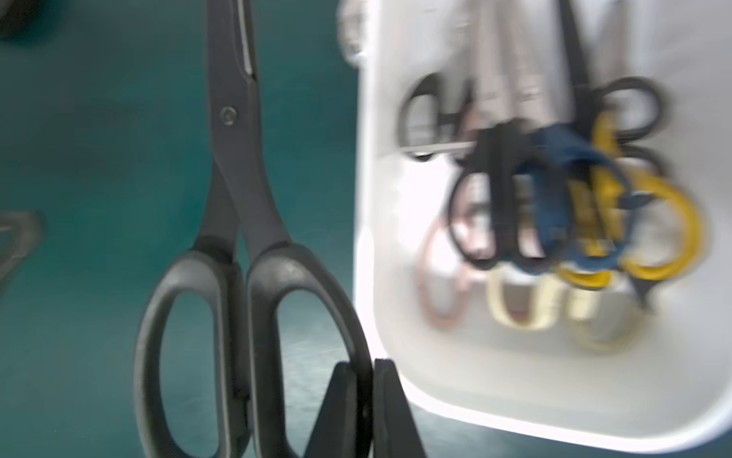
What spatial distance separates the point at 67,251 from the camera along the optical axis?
0.955ft

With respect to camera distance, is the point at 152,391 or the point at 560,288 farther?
the point at 560,288

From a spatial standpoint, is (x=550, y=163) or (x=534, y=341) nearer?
(x=550, y=163)

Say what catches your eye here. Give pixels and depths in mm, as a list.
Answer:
- box (536,400): 174 mm

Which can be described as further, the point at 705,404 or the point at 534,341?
the point at 534,341

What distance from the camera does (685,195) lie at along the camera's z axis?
0.534 feet

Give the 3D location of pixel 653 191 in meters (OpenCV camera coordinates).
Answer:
(0.136, -0.018, 0.164)

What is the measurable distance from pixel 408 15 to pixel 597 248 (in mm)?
161

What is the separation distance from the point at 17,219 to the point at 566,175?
0.293 metres

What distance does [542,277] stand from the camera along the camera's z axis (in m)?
0.205

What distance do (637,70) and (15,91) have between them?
19.90 inches

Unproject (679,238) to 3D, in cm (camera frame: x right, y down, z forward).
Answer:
(15.4, 0.3, 17.4)

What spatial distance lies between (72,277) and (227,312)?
11.87 inches

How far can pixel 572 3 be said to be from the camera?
0.181 m

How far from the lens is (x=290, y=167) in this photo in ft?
0.801

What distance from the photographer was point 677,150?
17.7 cm

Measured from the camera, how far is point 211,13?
3.32 inches

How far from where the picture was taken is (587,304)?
0.662ft
